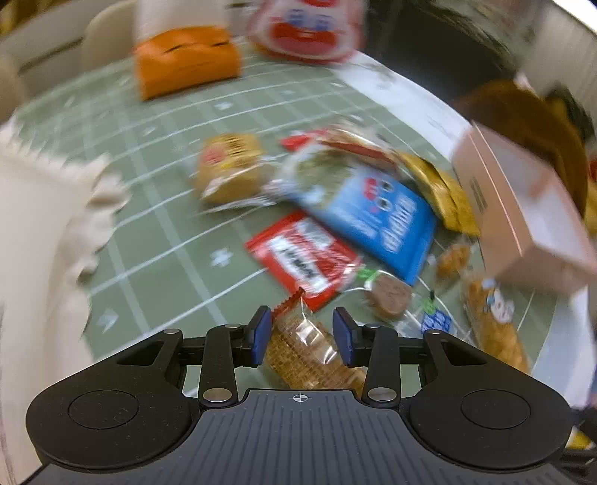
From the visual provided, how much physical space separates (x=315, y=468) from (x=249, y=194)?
0.20 m

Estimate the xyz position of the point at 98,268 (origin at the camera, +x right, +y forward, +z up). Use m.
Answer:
(-0.155, 0.176, -0.017)

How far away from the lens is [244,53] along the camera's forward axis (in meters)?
0.42

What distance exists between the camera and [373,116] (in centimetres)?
35.6

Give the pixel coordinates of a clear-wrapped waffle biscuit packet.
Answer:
(306,343)

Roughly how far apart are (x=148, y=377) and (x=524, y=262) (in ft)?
0.94

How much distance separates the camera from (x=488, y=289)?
18.8cm

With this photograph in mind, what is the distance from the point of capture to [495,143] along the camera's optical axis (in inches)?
11.54

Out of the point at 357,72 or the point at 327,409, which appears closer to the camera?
the point at 327,409

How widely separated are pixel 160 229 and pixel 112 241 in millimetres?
44

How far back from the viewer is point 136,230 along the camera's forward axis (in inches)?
7.88

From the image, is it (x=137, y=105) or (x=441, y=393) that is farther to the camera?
(x=137, y=105)

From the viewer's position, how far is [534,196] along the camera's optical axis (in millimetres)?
341

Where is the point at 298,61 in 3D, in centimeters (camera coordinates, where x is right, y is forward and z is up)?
(0.0, 42.4, 33.4)

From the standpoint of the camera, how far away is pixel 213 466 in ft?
0.12

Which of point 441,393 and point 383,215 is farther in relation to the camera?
point 383,215

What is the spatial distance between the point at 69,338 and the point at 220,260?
0.438ft

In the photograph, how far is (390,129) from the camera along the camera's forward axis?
34.5 centimetres
